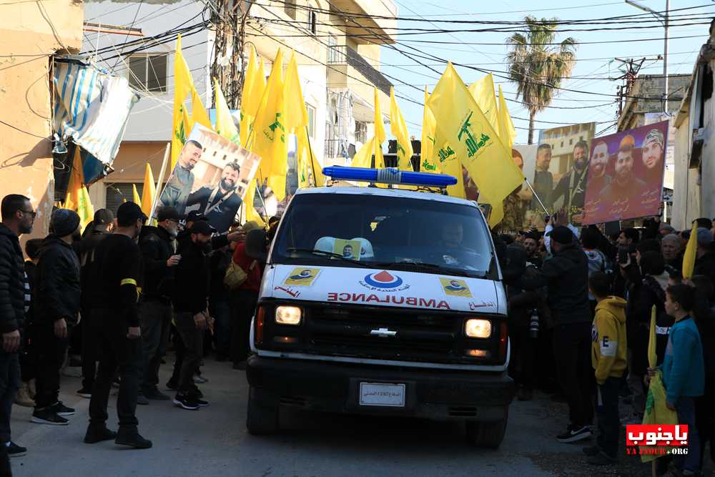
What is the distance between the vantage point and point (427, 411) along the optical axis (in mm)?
6828

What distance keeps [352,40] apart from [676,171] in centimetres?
3098

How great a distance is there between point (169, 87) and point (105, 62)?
2.16 metres

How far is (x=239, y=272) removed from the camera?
432 inches

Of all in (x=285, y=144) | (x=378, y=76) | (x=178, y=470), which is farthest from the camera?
(x=378, y=76)

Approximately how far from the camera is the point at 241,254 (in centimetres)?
1137

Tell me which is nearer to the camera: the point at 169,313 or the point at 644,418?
the point at 644,418

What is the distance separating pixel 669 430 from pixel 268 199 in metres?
14.1

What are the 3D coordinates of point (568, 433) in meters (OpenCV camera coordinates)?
(1.90, 1.76, 7.94)

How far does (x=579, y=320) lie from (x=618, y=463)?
1.37m

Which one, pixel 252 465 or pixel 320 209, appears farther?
pixel 320 209

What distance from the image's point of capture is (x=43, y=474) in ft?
20.3

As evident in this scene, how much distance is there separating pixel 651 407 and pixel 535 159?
30.1 metres

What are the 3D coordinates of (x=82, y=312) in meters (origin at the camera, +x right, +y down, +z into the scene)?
(-3.05, 0.82, 9.77)

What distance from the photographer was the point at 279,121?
16.1m

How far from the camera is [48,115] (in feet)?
43.2

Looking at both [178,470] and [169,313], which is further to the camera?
[169,313]

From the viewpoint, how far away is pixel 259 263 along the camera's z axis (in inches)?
457

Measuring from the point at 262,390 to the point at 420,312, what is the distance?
1.40 metres

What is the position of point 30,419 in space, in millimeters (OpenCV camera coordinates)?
(-2948, 1630, 7934)

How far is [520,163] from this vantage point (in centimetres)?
3556

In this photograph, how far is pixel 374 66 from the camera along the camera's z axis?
5656 centimetres

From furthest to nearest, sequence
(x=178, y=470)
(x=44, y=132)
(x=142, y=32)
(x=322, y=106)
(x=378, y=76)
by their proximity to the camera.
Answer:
(x=378, y=76) > (x=322, y=106) > (x=142, y=32) > (x=44, y=132) > (x=178, y=470)
